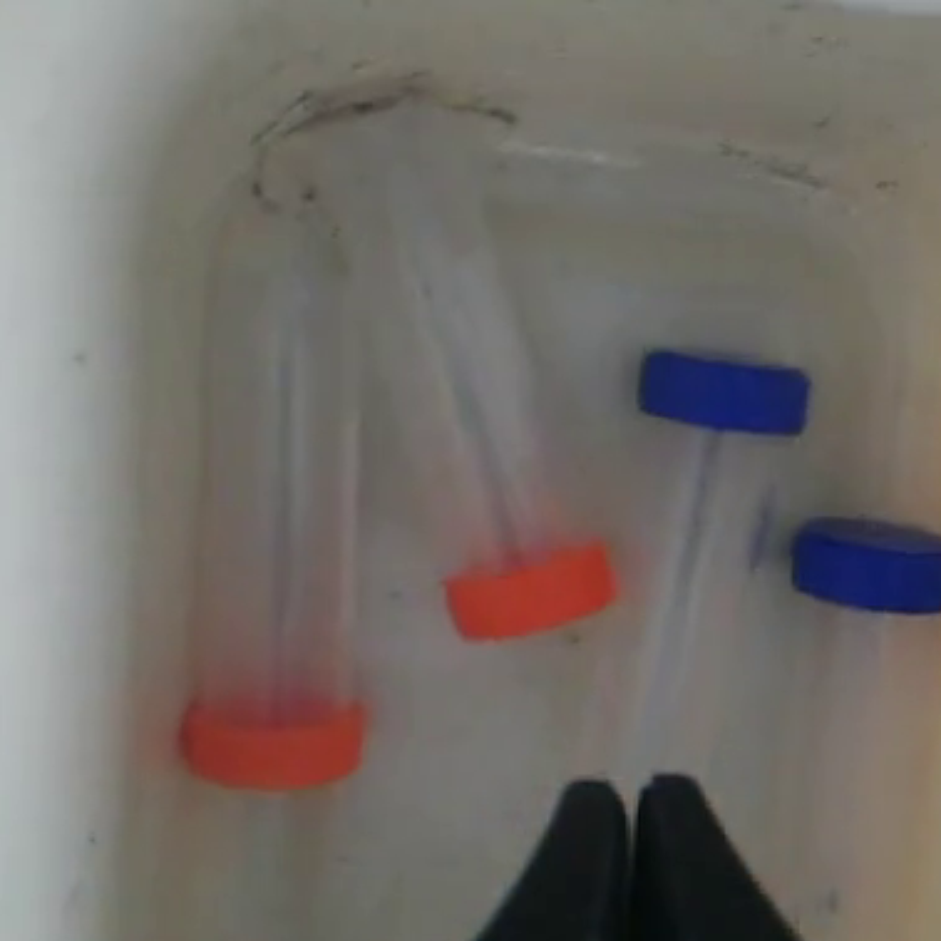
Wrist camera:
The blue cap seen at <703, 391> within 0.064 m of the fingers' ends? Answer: No
